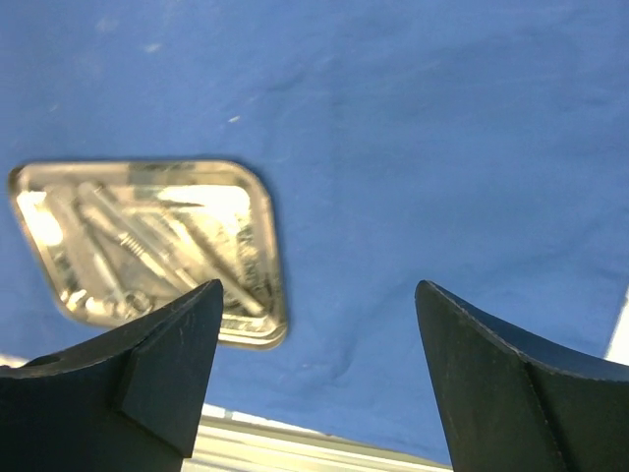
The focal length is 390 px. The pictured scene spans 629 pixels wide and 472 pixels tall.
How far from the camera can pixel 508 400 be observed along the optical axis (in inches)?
2.99

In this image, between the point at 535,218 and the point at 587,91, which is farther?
the point at 535,218

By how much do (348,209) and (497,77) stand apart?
0.378ft

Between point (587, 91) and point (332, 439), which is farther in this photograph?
point (332, 439)

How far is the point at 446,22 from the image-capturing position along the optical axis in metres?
0.200

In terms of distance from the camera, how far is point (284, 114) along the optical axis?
0.802ft

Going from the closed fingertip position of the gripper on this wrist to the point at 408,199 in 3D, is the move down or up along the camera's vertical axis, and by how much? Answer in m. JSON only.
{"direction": "up", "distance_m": 0.045}

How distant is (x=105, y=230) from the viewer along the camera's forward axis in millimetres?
331

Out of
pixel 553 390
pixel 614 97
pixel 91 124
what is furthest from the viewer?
pixel 91 124

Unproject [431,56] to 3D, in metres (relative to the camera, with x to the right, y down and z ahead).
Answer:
(0.060, -0.101, 0.209)

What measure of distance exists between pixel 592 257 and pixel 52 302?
1.557ft

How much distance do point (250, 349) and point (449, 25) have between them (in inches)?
11.19

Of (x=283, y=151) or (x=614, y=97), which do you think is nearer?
(x=614, y=97)

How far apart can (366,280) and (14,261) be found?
0.357 m

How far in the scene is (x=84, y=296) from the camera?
1.237 feet

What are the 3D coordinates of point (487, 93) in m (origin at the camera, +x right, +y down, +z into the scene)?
(0.090, -0.081, 0.209)

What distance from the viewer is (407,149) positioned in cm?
23.3

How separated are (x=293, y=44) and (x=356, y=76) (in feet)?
0.137

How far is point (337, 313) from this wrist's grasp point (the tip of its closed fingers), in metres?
0.154

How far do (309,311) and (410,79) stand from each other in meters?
0.181

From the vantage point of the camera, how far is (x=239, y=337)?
1.110 feet

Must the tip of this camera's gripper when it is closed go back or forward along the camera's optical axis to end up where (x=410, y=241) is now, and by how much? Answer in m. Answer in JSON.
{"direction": "forward", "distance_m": 0.108}

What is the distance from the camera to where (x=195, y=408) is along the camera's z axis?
0.378 ft

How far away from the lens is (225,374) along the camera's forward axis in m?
0.367

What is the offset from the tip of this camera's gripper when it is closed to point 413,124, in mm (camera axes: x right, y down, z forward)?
(55, -87, 77)

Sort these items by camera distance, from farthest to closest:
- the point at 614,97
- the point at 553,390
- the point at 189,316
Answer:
the point at 614,97 → the point at 189,316 → the point at 553,390

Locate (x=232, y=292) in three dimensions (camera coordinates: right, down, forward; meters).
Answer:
(-0.075, 0.042, 0.321)
